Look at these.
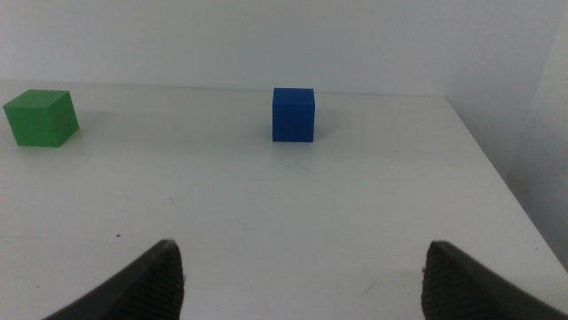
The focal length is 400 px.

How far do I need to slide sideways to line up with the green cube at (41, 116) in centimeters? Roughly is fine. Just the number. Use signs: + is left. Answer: +28
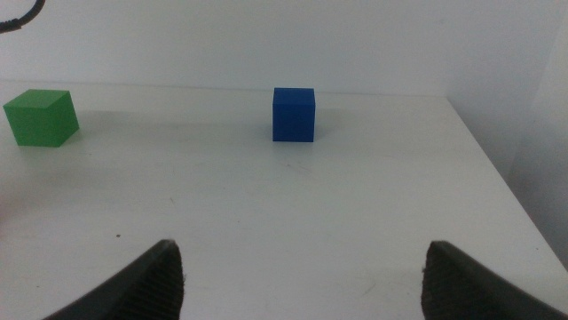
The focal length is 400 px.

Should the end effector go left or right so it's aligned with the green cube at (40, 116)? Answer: left
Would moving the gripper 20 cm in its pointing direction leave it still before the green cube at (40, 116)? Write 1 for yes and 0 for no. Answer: 1
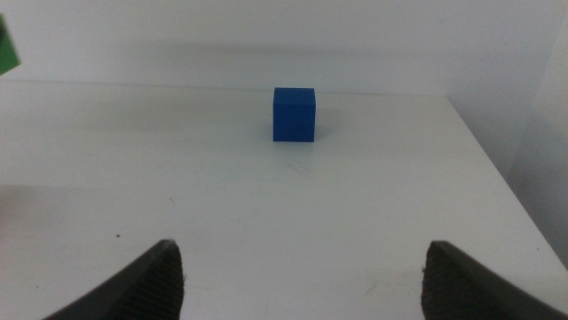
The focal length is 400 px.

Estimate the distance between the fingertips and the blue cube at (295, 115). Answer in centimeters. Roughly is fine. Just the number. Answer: 37
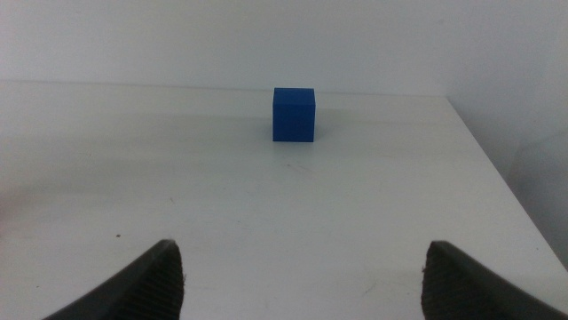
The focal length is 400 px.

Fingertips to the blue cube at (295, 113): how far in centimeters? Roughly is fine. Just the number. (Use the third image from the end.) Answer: 36
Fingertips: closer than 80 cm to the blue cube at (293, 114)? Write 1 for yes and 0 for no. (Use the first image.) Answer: 1
